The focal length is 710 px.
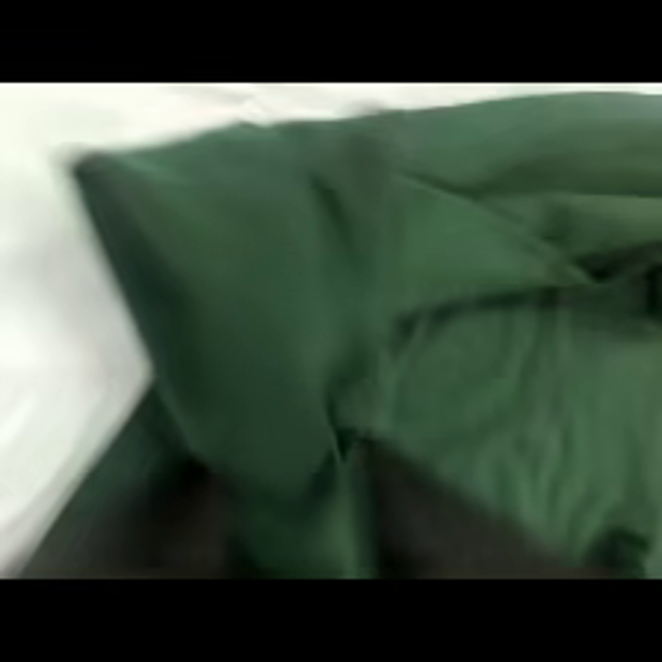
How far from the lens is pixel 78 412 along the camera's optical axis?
0.722 feet

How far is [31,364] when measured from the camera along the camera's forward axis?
0.209 metres

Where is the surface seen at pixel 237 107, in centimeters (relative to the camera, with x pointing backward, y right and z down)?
(-24.6, -2.4, -8.1)

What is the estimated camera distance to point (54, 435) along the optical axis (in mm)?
216

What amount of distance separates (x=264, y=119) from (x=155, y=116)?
4.3cm

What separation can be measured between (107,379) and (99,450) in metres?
0.023

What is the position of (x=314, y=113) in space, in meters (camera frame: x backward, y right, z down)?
(-0.267, 0.003, -0.086)

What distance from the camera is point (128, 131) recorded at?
22.1 centimetres

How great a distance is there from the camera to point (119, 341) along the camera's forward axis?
0.742 ft

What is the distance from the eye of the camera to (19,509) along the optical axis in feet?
0.695

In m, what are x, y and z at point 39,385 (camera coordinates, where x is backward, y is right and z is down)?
(-0.212, -0.080, 0.013)

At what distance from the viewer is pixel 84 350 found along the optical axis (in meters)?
0.219

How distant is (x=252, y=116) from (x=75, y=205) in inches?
2.87

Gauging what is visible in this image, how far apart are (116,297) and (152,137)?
5.2cm

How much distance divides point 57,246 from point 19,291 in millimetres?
17

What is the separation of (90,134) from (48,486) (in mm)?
108

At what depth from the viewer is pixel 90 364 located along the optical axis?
0.221 m

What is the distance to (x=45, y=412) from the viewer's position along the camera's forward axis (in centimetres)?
21.4
